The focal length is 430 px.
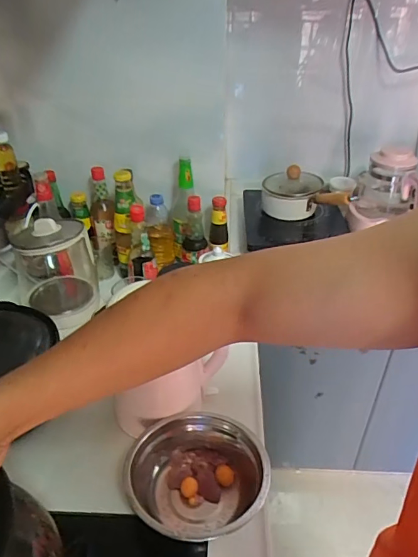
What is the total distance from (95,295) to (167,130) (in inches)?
22.92

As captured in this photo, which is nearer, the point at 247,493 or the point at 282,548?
the point at 247,493

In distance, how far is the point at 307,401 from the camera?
1247mm

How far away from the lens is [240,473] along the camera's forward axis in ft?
2.07

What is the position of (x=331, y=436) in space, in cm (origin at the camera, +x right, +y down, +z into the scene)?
(37.6, 48.6, 131.7)

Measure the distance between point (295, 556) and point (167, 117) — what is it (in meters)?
1.31

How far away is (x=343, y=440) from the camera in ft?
4.35

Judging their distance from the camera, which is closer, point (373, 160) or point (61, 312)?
point (61, 312)

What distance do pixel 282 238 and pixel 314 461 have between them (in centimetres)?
72.5

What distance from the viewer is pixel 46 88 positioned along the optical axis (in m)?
0.94

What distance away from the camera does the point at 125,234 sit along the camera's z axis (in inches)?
38.59

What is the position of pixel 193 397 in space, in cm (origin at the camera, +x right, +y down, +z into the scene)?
(-2.7, 20.9, 75.1)

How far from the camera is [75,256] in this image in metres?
0.89

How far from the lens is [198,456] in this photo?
0.65 m

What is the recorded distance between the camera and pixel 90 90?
1.00 m

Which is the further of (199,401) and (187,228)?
(187,228)

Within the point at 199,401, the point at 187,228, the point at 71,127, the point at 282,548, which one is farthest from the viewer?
the point at 282,548

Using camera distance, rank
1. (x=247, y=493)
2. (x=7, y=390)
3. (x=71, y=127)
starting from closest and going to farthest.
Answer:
(x=7, y=390)
(x=247, y=493)
(x=71, y=127)

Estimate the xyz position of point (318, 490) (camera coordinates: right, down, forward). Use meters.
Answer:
(0.372, 0.722, 1.457)

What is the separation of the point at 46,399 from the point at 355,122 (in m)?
1.44

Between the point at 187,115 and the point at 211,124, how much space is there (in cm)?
17.0

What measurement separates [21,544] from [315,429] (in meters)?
1.02

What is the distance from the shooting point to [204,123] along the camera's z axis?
4.350ft
